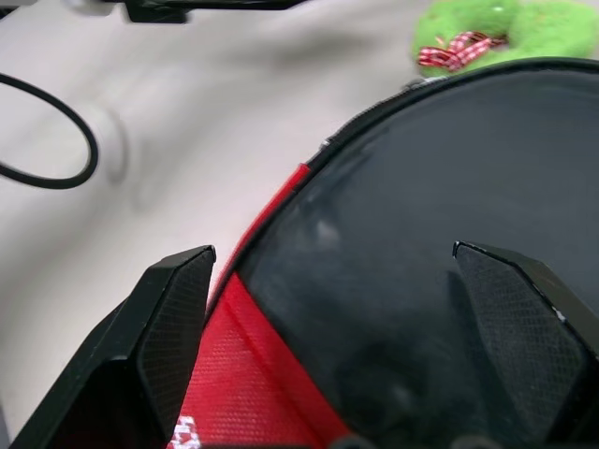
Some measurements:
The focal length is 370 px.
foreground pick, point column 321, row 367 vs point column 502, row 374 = point column 502, row 374
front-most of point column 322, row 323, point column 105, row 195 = point column 322, row 323
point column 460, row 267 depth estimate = 10.2 centimetres
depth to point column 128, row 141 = 26.7 centimetres
